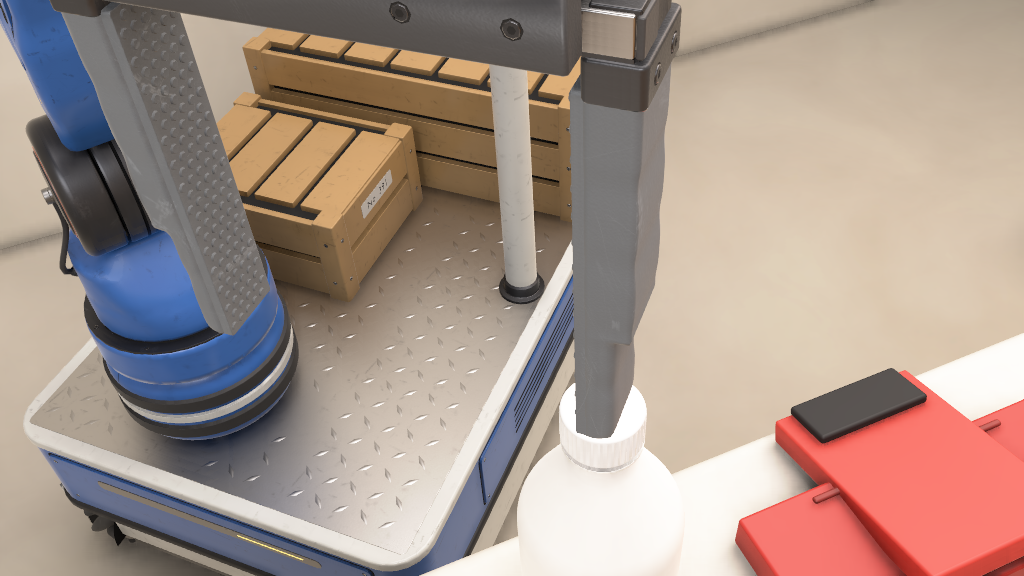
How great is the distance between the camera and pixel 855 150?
1859mm

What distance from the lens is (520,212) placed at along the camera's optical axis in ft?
3.763

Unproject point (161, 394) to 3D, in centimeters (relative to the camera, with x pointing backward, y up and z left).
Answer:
(-103.9, -11.4, 37.4)

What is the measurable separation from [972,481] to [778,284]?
3.774 feet

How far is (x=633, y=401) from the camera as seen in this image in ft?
1.171

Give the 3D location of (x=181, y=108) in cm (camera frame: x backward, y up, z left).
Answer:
(-27.5, 5.1, 9.3)

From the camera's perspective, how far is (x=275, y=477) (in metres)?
1.076

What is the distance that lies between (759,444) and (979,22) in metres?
1.951

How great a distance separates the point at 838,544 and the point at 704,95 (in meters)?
1.632

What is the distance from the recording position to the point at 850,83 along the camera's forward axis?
2.016 m

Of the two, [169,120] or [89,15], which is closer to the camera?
[89,15]

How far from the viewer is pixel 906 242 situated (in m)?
1.674

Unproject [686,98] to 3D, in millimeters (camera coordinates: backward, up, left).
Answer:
(-2008, 391, -360)

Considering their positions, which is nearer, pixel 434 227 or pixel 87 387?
pixel 87 387

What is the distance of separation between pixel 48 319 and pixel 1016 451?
1.546 metres

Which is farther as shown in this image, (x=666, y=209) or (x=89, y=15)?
(x=666, y=209)

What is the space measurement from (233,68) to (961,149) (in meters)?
1.358

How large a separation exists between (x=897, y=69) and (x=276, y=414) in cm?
153.7

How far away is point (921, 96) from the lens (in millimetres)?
1971

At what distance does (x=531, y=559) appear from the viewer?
0.396 m

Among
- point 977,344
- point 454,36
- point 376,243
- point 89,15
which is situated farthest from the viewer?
point 977,344

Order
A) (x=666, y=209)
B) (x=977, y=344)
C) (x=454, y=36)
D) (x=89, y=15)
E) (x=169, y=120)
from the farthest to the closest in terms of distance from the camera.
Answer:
(x=666, y=209) > (x=977, y=344) > (x=169, y=120) > (x=89, y=15) > (x=454, y=36)

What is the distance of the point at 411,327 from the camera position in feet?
4.017
